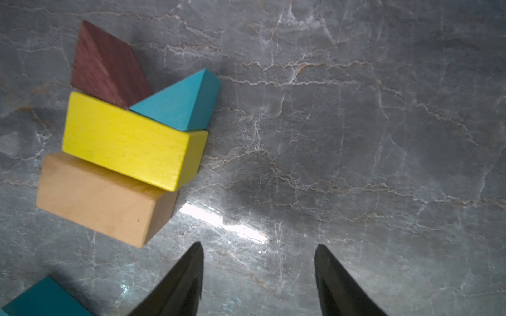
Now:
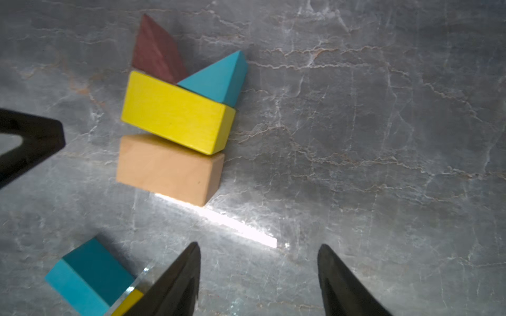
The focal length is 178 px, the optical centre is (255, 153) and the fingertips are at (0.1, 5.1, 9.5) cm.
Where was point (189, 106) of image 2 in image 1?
[145, 135]
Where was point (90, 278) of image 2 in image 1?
out of view
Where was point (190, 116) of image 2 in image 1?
[147, 147]
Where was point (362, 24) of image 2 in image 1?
[350, 36]
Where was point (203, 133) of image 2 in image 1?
[163, 167]
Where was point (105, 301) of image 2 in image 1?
out of view
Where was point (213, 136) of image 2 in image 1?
[176, 170]
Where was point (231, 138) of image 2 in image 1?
[203, 163]
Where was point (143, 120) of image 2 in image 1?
[89, 151]
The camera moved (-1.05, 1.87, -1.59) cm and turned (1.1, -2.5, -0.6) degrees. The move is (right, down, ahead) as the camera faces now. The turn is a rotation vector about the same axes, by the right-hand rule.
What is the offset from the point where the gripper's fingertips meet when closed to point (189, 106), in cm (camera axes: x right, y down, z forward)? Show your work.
Same point in image 1: (145, 135)
Lens distortion: small
Without the rotation = (145, 135) rotated by (-1.1, 2.5, 0.6) degrees = (156, 138)
Disparity in x = 156 - 189 = -33 px
Pixels from centre = 156 - 255 = -99 px
Depth = (focal length × move right - pixels from centre × move ahead) / disparity = (178 × (-1.05) - (-99) × (-1.59)) / (-33) = (-186.9 - 157.41) / (-33) = -344.31 / (-33) = 10.4 cm
Right of the camera ≈ -3.9 cm
Down from the camera ≈ -2.6 cm
Offset = (right, down, depth) - fingertips = (-3.9, -2.6, 10.4) - (0.1, 5.1, 9.5) = (-4.0, -7.7, 0.9) cm
Is that point where the fingertips would close? no
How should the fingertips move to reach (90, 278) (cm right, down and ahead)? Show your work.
Same point in image 1: out of view, so can't triangulate
Depth by eye ≈ 13.6 cm
Right of the camera ≈ -12.7 cm
Down from the camera ≈ 8.9 cm
Offset = (right, down, depth) - fingertips = (-12.7, 8.9, 13.6) - (0.1, 5.1, 9.5) = (-12.8, 3.8, 4.1) cm
Is that point where the fingertips would close? no
